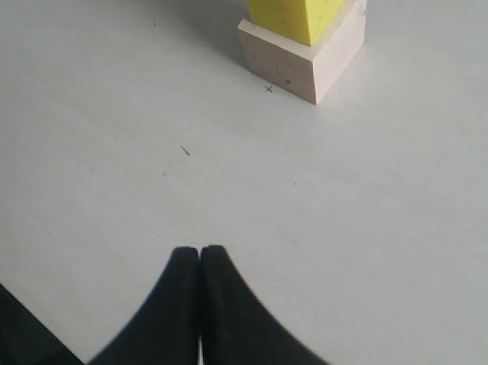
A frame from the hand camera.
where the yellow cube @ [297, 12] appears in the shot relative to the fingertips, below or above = above
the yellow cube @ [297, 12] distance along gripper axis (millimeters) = 265
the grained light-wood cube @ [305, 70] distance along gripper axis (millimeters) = 300
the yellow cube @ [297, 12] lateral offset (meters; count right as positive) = +0.081
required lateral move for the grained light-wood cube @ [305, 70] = right
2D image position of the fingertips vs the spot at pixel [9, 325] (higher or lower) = higher
